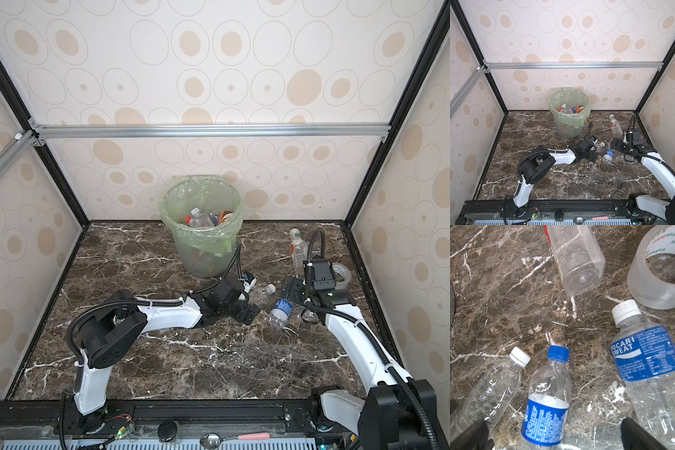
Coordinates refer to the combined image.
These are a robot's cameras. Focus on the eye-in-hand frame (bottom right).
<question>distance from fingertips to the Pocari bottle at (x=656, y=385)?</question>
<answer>116 millimeters</answer>
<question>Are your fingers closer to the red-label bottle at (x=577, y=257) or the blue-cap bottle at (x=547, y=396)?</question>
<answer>the blue-cap bottle</answer>
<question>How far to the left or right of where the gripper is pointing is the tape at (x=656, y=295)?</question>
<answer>right 135 millimeters</answer>
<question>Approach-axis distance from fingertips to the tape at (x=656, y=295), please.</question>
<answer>125 millimeters</answer>
